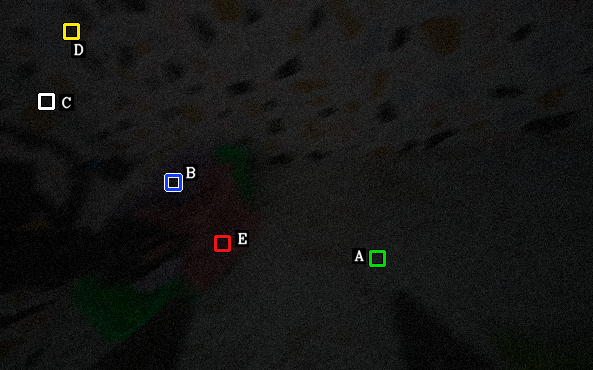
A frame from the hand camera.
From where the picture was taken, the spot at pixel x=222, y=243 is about 0.37 m away.
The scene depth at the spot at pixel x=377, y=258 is 0.32 m.
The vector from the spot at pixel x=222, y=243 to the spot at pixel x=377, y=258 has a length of 0.26 m.
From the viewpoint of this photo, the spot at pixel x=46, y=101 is 0.53 m away.
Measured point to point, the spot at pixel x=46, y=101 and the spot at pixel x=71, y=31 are 0.25 m apart.
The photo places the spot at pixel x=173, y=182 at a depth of 0.54 m.
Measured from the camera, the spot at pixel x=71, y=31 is 0.40 m away.
